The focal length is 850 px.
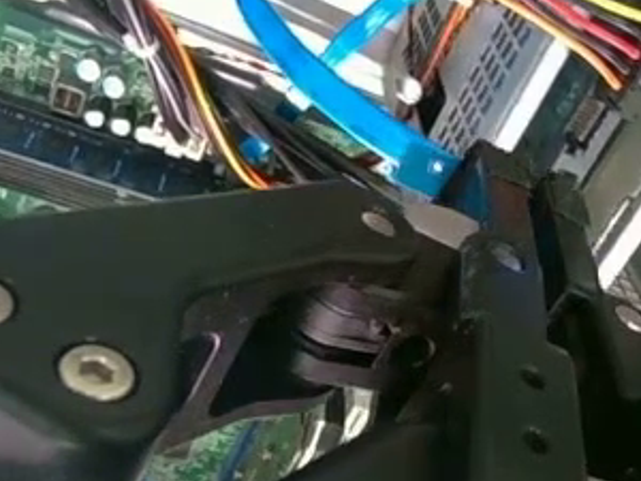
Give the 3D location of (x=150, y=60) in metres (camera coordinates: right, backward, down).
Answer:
(-0.048, -0.259, -0.052)

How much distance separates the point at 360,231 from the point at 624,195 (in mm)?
111

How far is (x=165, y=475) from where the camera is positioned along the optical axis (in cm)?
44.4

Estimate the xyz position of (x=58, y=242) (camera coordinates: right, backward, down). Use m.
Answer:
(-0.024, -0.085, 0.000)

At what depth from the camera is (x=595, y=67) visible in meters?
0.176

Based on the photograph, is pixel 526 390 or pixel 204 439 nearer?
pixel 526 390

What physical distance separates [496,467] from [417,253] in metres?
0.043

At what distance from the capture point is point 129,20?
250 millimetres

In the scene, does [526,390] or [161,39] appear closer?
[526,390]

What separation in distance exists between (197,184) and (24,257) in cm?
25.2

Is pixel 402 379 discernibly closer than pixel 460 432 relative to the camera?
No

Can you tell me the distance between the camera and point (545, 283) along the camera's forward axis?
0.426ft

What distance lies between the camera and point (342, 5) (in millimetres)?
326

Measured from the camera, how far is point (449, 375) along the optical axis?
91 mm

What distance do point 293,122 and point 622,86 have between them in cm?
13.7

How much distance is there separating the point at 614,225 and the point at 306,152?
11.3cm

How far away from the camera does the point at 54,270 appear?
0.082m

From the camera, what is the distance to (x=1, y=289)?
0.253 feet

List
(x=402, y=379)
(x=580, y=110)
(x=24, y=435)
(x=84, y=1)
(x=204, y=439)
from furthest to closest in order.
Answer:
(x=204, y=439) → (x=84, y=1) → (x=580, y=110) → (x=402, y=379) → (x=24, y=435)

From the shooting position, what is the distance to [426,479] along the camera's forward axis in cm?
7.9

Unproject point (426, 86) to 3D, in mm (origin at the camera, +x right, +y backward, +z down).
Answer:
(33, -261, -47)

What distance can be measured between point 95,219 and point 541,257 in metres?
0.074

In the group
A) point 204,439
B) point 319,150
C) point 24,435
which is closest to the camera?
point 24,435
